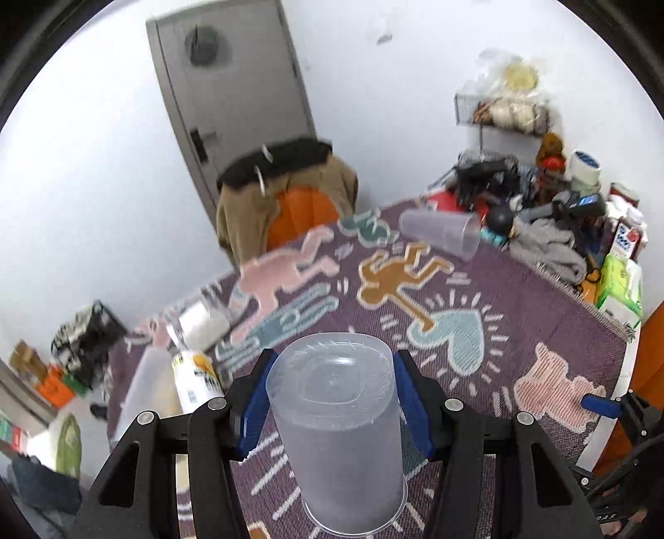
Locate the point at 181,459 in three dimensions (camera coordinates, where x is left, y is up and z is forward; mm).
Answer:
(208, -232, 241)

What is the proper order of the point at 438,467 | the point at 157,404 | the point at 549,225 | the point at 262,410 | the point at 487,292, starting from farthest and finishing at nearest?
the point at 549,225, the point at 487,292, the point at 157,404, the point at 438,467, the point at 262,410

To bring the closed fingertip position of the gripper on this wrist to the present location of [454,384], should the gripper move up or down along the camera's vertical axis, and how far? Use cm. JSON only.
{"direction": "down", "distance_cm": 8.1}

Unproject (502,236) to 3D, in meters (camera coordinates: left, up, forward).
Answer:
(-0.320, 0.098, 0.405)

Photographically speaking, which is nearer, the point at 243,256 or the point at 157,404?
the point at 157,404

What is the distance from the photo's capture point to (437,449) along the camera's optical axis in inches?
2.37

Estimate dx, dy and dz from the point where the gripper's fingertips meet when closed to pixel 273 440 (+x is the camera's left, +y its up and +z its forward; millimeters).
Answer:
(73, -147, 130)

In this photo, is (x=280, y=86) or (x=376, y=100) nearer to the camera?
(x=376, y=100)

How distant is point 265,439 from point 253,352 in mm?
141

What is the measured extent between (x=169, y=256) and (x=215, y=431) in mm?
1777

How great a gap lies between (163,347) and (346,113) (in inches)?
55.08

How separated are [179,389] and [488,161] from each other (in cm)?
68.7

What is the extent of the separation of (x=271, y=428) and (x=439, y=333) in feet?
0.830

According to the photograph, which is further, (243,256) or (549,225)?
(243,256)

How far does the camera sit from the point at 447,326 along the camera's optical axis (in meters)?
0.330

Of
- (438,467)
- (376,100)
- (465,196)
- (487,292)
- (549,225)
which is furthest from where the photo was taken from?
(376,100)

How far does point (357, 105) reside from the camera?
107.5 centimetres

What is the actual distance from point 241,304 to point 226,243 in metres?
0.654

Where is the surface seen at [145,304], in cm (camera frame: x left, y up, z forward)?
(136.9, -11.9, 148.7)

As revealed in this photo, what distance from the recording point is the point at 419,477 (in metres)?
0.197

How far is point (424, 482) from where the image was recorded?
0.626 ft

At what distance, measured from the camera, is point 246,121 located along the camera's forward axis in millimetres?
1290

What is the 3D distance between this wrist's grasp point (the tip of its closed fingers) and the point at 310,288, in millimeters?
325

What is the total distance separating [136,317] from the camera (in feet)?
4.856

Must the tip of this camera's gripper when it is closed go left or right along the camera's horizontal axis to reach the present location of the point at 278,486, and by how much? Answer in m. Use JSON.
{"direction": "left", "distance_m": 0.061}

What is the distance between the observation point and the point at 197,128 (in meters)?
1.147

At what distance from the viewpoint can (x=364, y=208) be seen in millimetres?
1586
